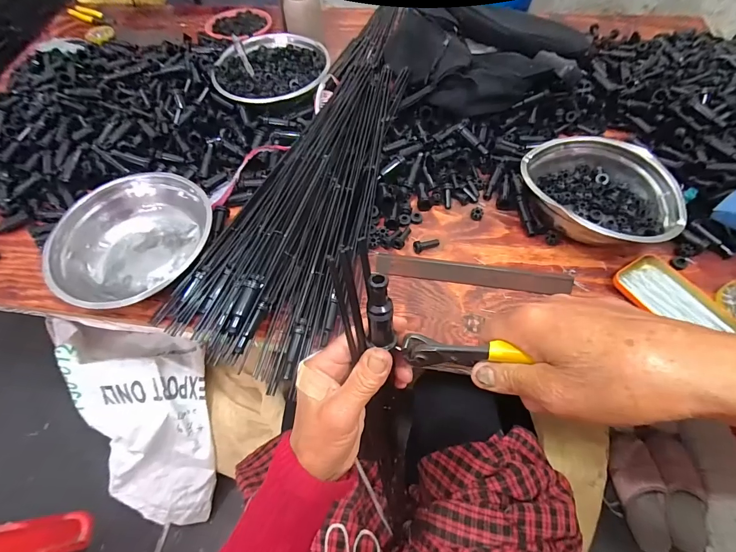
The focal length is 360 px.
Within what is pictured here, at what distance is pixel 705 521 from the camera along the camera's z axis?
0.958 metres

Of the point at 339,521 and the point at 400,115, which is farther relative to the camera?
the point at 400,115

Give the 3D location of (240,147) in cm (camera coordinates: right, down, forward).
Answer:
(-22.2, -22.6, 63.0)

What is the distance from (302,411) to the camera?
0.894ft

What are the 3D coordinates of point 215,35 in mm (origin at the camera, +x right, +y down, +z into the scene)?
(-381, -600, 898)

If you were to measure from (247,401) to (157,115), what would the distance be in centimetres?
62.8

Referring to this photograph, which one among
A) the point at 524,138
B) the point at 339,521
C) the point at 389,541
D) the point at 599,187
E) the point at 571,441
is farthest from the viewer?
the point at 571,441

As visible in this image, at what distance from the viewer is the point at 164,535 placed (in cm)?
101.5

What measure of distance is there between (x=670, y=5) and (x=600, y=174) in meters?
1.573

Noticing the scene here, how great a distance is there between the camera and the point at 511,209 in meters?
0.568

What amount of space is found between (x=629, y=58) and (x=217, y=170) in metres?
0.843

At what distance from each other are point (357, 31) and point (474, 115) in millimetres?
508

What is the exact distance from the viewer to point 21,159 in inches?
26.43

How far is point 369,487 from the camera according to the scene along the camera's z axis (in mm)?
533

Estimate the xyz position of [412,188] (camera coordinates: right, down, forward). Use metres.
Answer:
(0.072, -0.143, 0.588)

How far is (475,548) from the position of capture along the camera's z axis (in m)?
0.428

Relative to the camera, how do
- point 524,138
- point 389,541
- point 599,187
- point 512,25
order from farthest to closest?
point 512,25
point 524,138
point 599,187
point 389,541

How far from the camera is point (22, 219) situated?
60.0 cm

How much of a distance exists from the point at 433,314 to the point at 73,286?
1.668 ft

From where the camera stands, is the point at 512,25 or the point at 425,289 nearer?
the point at 425,289

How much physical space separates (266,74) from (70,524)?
132.2 centimetres

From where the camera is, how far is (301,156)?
1.850 ft

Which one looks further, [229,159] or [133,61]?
[133,61]
